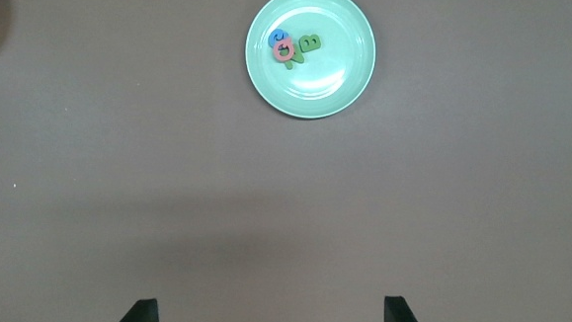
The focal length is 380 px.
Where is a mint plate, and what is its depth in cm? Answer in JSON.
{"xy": [324, 85], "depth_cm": 60.1}
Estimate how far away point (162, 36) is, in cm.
60.4
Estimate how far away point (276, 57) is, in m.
0.59
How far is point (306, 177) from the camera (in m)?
0.62
